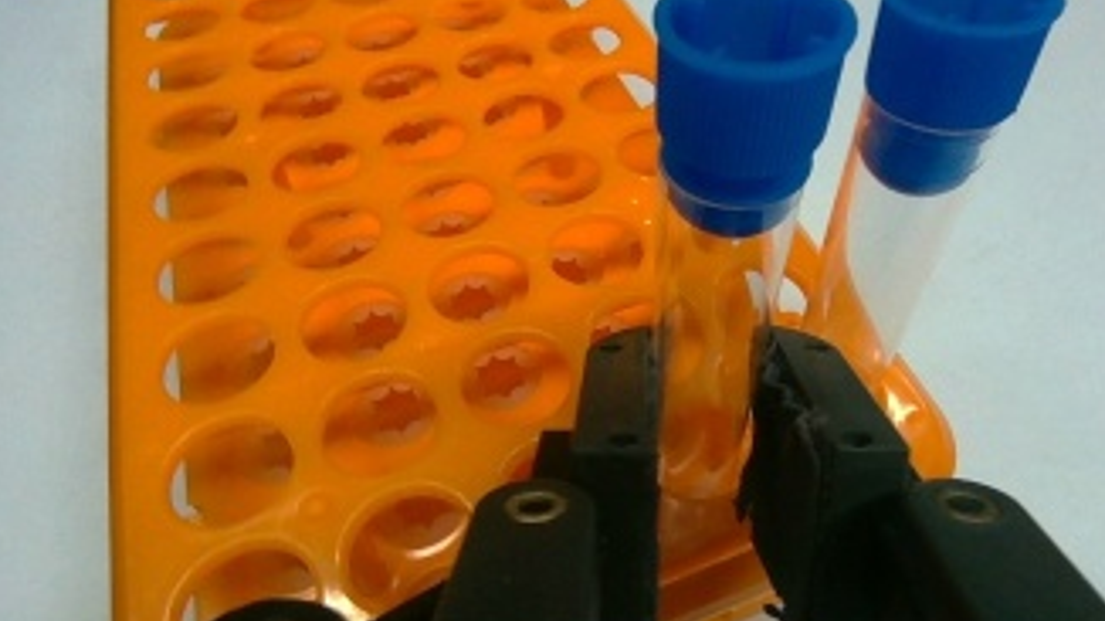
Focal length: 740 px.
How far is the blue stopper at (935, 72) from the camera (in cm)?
6.9
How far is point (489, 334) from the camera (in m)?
0.13
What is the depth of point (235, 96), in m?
0.17
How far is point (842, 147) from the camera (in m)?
0.23
